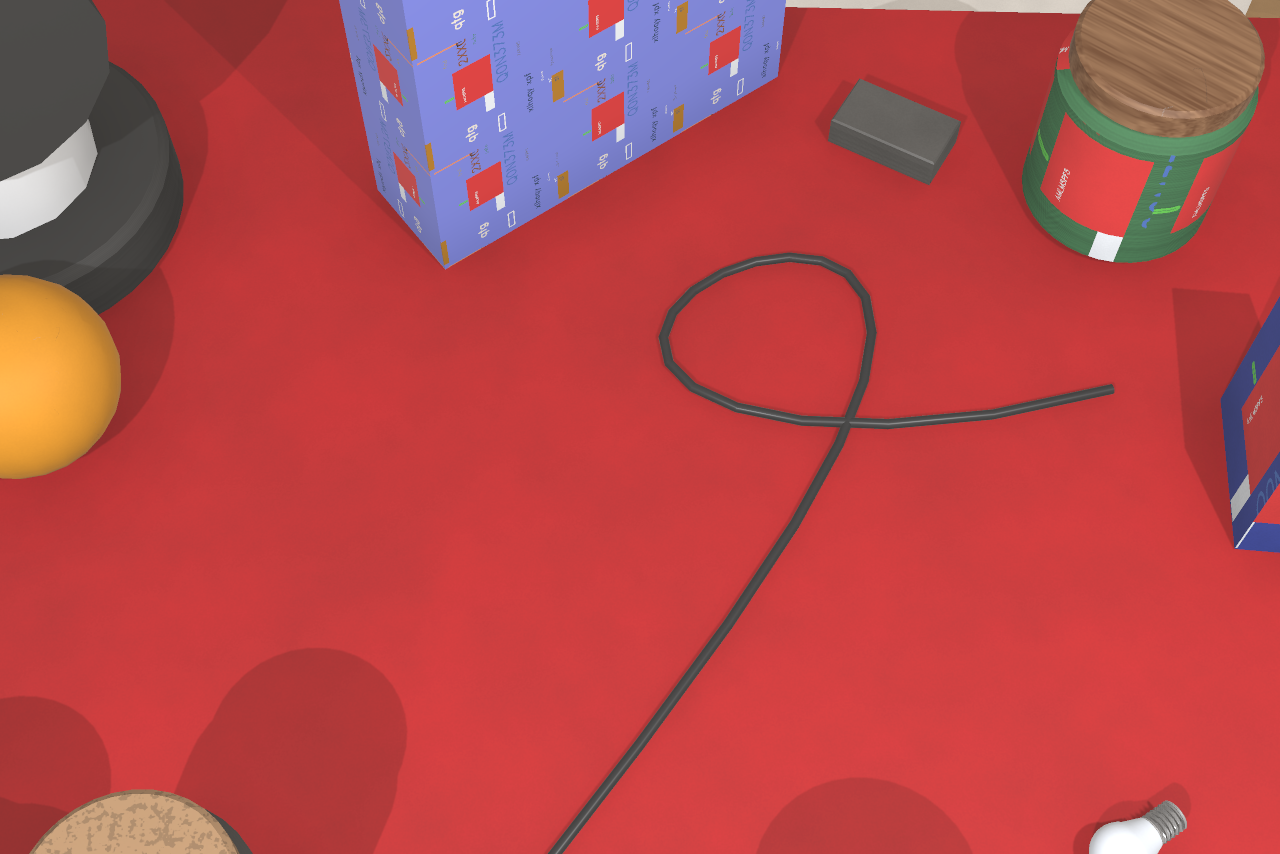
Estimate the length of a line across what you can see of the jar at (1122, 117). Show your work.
True size ~ 7.7 cm
Endpoints: (1046, 93), (1235, 152)
Apparent size = sqrt((1235 - 1046)**2 + (152 - 93)**2) = 198 px
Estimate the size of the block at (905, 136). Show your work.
True size ~ 5.2 cm
Endpoints: (839, 108), (947, 154)
Apparent size = sqrt((947 - 839)**2 + (154 - 108)**2) = 117 px
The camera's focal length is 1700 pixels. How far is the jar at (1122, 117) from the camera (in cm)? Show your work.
Distance = focal length * true size / apparent size = 1700 * 7.7 / 198 = 66.1 cm
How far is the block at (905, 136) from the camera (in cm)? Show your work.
Distance = focal length * true size / apparent size = 1700 * 5.2 / 117 = 75.6 cm
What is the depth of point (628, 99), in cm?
71.9
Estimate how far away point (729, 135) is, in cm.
76.5
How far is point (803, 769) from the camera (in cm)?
61.5
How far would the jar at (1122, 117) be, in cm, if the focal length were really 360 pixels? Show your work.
Distance = focal length * true size / apparent size = 360 * 7.7 / 198 = 14.0 cm
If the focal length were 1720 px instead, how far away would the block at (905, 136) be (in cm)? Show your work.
Distance = focal length * true size / apparent size = 1720 * 5.2 / 117 = 76.4 cm
